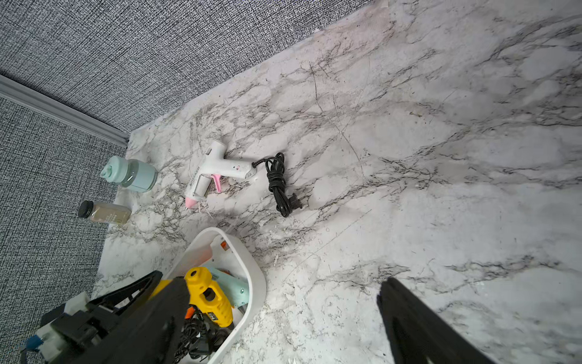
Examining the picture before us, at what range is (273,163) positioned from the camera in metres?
0.410

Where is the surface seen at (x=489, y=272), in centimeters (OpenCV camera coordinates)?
(24.0, 10.5, 23.7)

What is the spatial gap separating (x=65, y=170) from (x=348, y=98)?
840 mm

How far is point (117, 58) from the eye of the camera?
54.0cm

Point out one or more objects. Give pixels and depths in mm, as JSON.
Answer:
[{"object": "yellow glue gun", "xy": [220, 307], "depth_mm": 292}]

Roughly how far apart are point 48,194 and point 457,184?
0.965 m

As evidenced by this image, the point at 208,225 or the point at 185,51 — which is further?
the point at 185,51

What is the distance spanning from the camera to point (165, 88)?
2.036ft

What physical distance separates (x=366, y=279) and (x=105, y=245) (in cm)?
73.1

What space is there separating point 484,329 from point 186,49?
72.7 cm

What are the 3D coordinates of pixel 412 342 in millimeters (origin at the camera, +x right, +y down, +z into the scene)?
(48, 58, 76)

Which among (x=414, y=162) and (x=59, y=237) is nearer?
(x=414, y=162)

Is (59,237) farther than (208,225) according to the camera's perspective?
Yes

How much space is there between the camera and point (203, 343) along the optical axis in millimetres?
314

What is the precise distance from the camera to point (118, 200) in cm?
66.0

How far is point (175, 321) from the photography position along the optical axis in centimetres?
8.7

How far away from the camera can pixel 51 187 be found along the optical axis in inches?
23.31

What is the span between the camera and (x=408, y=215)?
0.290 m
